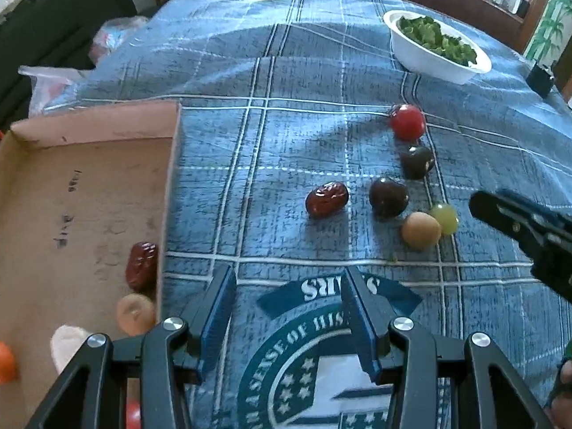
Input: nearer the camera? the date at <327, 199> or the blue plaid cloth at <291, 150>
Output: date
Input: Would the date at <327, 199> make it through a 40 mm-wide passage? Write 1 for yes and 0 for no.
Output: 1
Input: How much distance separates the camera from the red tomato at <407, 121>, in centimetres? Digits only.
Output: 21.1
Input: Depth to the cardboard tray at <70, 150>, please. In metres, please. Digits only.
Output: 0.193
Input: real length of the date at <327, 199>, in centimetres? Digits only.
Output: 3.1
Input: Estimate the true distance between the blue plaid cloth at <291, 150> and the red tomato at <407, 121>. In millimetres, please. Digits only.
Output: 103
